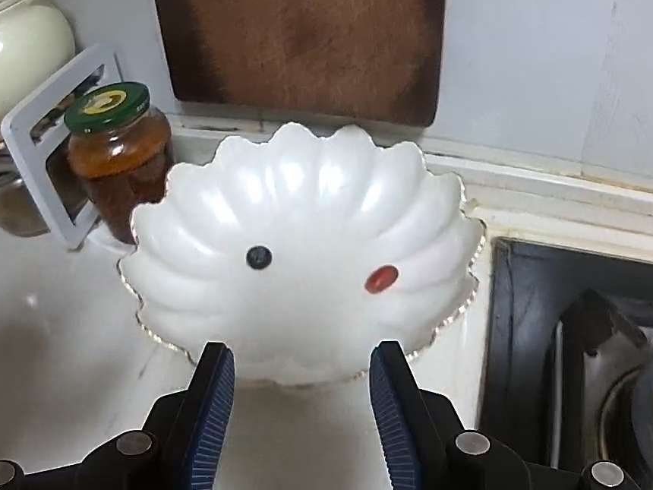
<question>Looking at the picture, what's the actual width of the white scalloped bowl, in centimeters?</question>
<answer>Maybe 26.7 cm.</answer>
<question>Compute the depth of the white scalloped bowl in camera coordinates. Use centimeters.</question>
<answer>It's roughly 45.4 cm from the lens.</answer>
